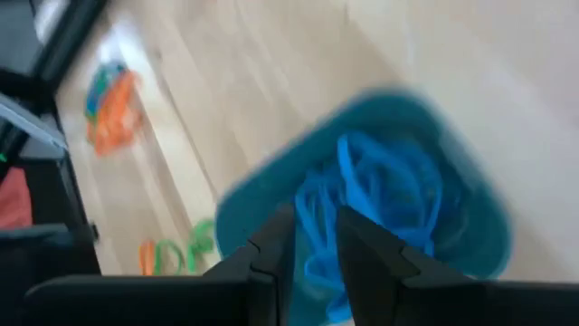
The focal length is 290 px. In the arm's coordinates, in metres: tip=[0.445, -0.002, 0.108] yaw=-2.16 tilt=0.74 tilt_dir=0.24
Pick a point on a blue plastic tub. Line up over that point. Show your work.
Blue plastic tub: pixel (386, 113)
Spot straight below the gripper: (383, 207)
Offset right in the picture: about 0.008 m
Offset up in the picture: about 0.052 m
Picture right, in the arm's axes = (cos(yaw), sin(yaw)) = (cos(-2.16), sin(-2.16)) = (-0.556, -0.831)
Picture up, in the arm's axes = (-sin(yaw), cos(yaw)) = (0.831, -0.556)
Move = offset right * picture right + offset up * picture up = 0.008 * (-0.556, -0.831) + 0.052 * (0.831, -0.556) = (0.039, -0.036) m
Target = tip + move = (0.445, -0.002) + (0.039, -0.036) = (0.484, -0.038) m
Distance to move = sqrt(0.039^2 + (-0.036)^2) = 0.053 m
Lined up already (within 0.02 m)? 0.053 >= 0.02, so no
